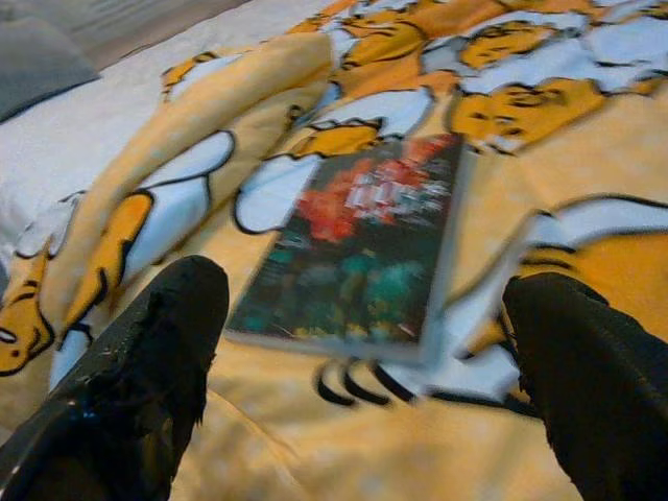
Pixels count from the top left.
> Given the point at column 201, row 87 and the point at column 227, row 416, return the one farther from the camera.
the point at column 201, row 87
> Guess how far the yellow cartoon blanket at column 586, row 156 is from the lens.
~29.0 centimetres
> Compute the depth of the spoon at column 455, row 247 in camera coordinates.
I can't find the spoon in this picture.
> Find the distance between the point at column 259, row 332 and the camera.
~26.4 centimetres
